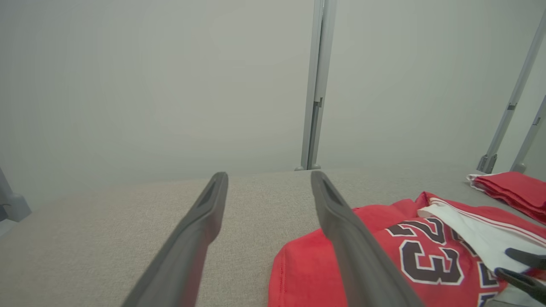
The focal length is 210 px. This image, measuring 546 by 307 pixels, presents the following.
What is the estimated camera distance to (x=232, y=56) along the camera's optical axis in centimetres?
61.4

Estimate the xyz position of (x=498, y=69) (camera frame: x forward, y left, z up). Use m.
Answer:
(0.836, -0.954, 0.395)

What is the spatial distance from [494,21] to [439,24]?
0.884ft

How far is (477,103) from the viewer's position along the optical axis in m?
0.886

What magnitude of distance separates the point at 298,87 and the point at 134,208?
57.7 cm

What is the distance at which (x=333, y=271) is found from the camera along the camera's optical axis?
0.644 feet

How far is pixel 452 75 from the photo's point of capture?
80.6 centimetres

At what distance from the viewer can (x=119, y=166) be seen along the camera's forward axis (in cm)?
65.7

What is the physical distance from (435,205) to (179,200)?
400mm

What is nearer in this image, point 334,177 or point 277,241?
point 277,241

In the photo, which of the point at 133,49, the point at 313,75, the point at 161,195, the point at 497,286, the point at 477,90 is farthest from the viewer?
the point at 477,90

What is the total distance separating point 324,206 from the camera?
0.269ft

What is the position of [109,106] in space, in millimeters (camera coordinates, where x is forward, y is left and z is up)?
(585, 464, 161)

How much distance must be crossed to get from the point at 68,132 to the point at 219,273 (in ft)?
2.195

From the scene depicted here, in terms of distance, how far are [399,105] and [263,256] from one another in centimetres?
83.0

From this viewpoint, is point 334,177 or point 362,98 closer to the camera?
point 334,177

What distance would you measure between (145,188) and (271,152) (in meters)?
0.441

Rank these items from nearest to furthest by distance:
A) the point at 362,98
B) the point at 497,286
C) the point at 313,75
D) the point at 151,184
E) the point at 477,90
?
1. the point at 497,286
2. the point at 151,184
3. the point at 313,75
4. the point at 362,98
5. the point at 477,90

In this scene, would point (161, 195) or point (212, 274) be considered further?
point (161, 195)

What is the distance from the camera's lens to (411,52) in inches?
29.05

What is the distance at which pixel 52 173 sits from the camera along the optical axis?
0.613 m

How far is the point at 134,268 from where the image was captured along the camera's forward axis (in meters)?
0.238

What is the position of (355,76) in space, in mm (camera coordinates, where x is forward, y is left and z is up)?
(735, -292, 306)
